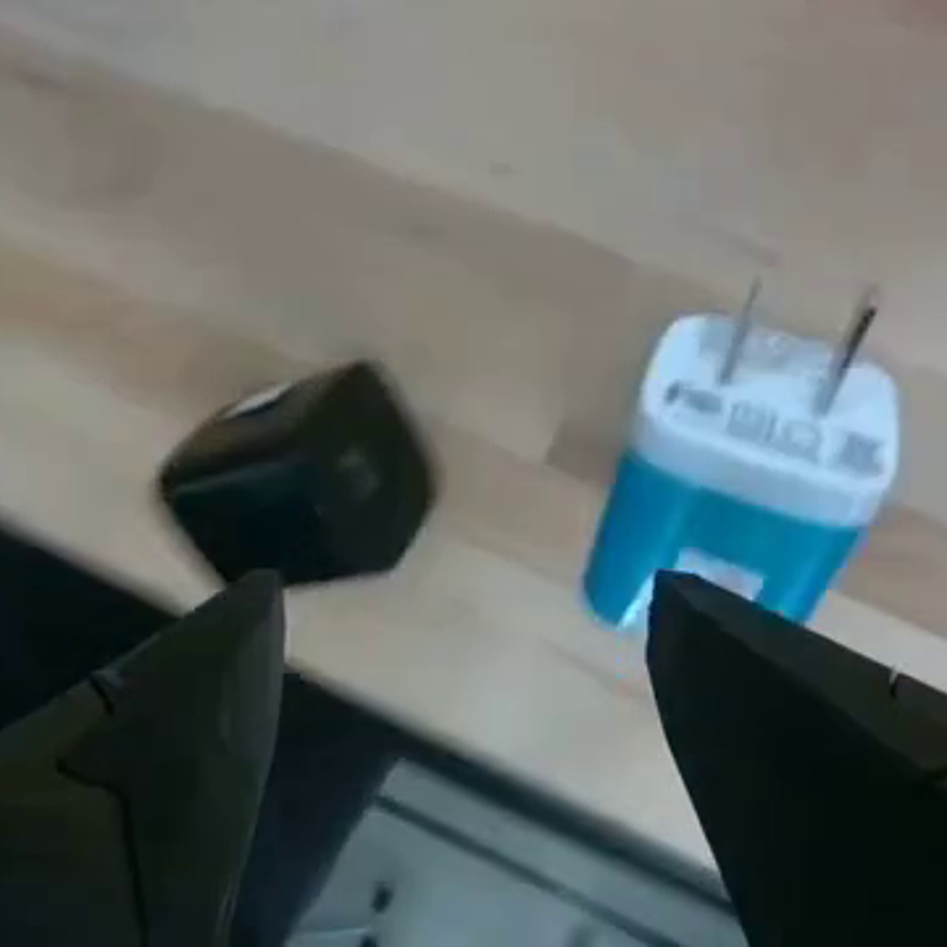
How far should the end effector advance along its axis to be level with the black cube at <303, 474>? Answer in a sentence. The axial distance from the jaws to the black cube at <303, 474> is 1.5 inches.
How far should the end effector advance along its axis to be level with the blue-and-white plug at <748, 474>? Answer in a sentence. The axial distance from the jaws to the blue-and-white plug at <748, 474> is 0.4 inches.
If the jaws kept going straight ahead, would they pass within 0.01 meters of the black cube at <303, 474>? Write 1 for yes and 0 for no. 0
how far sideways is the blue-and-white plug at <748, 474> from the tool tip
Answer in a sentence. Seen from the wrist camera, the blue-and-white plug at <748, 474> is offset from the fingertips by 1.4 inches to the right.
